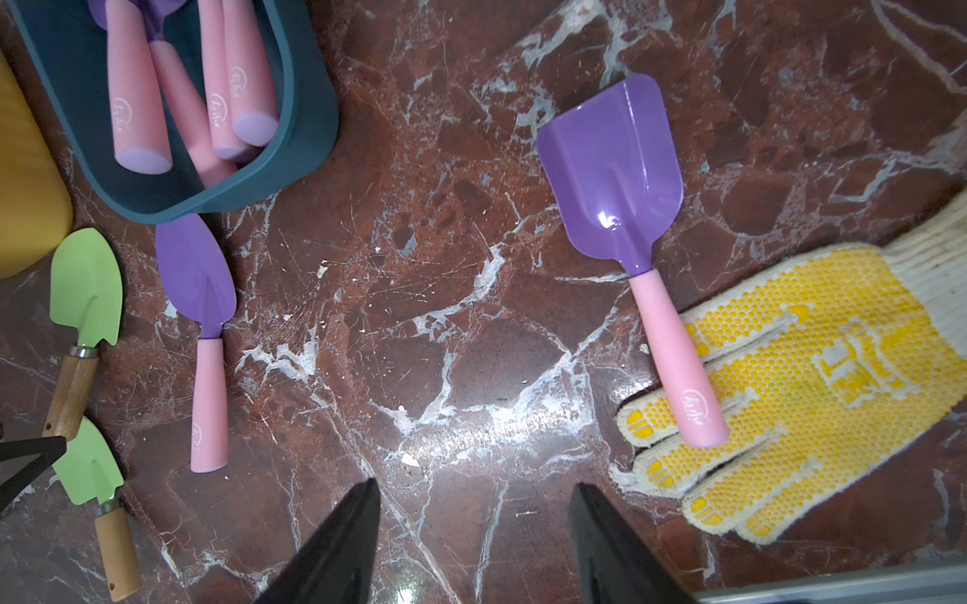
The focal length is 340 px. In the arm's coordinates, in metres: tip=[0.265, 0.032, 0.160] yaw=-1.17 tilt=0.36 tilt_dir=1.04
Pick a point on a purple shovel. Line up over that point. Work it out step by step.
Purple shovel: at (193, 267)
Spot straight below the gripper: (521, 338)
Gap right in the picture ≈ -0.274 m
Gap up in the picture ≈ 0.041 m
Picture right, in the arm's axes = (cos(yaw), sin(yaw)) = (cos(-1.17), sin(-1.17)) = (0.390, -0.921)
Picture up, in the arm's axes = (-sin(yaw), cos(yaw)) = (0.921, 0.390)
Move = gap right × picture right + gap up × picture up = -0.274 × (0.390, -0.921) + 0.041 × (0.921, 0.390) = (-0.069, 0.268) m
New position = tip + move = (0.265, 0.032) + (-0.069, 0.268) = (0.196, 0.300) m
Length of the move = √((-0.069)² + 0.268²) = 0.277 m
Lined up already (within 0.02 m)? 0.277 ≥ 0.02, so no
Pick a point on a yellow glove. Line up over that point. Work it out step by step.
Yellow glove: at (831, 347)
Spot straight below the gripper: (521, 338)
Gap right in the picture ≈ 0.178 m
Gap up in the picture ≈ 0.012 m, after correcting for the viewing angle (in raw pixels, the point is below the landing spot)
Picture right, in the arm's axes = (cos(yaw), sin(yaw)) = (cos(-1.17), sin(-1.17)) = (0.390, -0.921)
Picture up, in the arm's axes = (-sin(yaw), cos(yaw)) = (0.921, 0.390)
Move = gap right × picture right + gap up × picture up = 0.178 × (0.390, -0.921) + 0.012 × (0.921, 0.390) = (0.080, -0.159) m
New position = tip + move = (0.265, 0.032) + (0.080, -0.159) = (0.345, -0.127) m
Length of the move = √(0.080² + (-0.159)²) = 0.178 m
Lined up already (within 0.02 m)? 0.178 ≥ 0.02, so no
